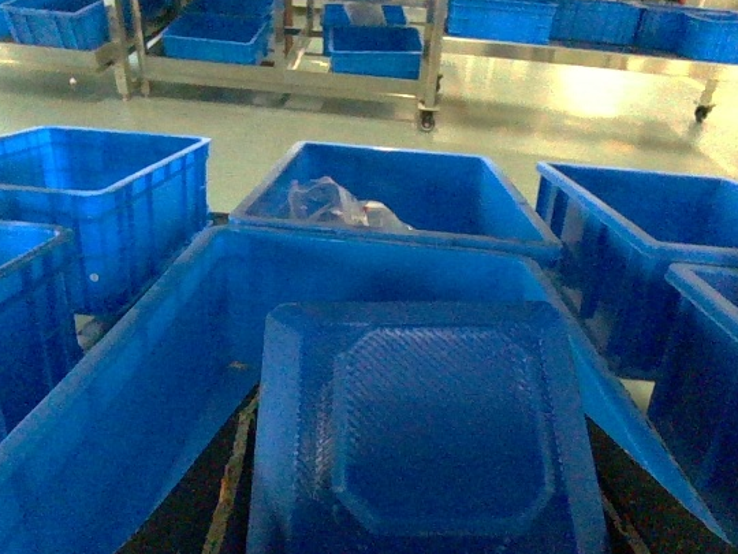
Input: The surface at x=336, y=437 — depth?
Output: 0.066 meters.
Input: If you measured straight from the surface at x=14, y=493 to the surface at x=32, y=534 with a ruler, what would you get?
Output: 0.030 meters.
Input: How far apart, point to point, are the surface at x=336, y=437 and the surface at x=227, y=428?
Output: 0.018 meters.
